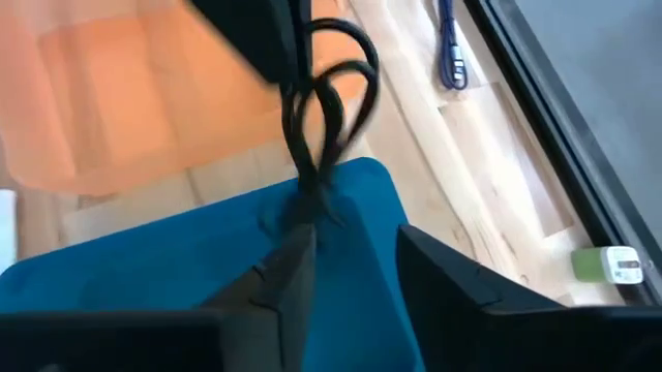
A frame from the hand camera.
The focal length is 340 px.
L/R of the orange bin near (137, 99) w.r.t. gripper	left
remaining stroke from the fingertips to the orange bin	21 cm
